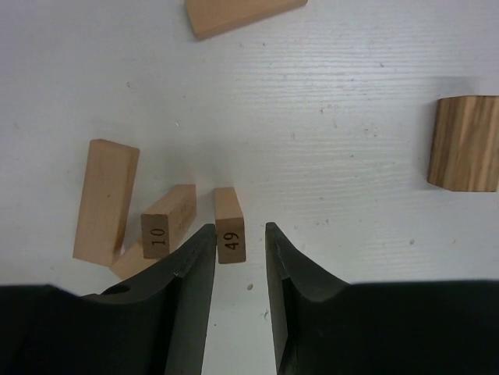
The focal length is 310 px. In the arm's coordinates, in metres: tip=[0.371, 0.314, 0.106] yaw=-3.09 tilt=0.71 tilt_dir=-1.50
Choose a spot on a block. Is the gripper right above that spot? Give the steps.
Block: at (111, 162)
Where the gripper would land: (240, 229)
Gap right in the picture: about -0.091 m
Gap up in the picture: about 0.029 m
Picture right, in the arm's axes = (cos(yaw), sin(yaw)) = (cos(-3.09), sin(-3.09)) = (-0.999, -0.052)
Picture up, in the arm's axes = (-sin(yaw), cos(yaw)) = (0.052, -0.999)
Move = gap right * picture right + gap up * picture up = -0.091 * (-0.999, -0.052) + 0.029 * (0.052, -0.999) = (0.092, -0.024) m
Target = tip + move = (0.371, 0.314) + (0.092, -0.024) = (0.463, 0.290) m
Length of the move = sqrt(0.092^2 + (-0.024)^2) = 0.095 m
Lined up (within 0.02 m)? 0.095 >= 0.02, so no
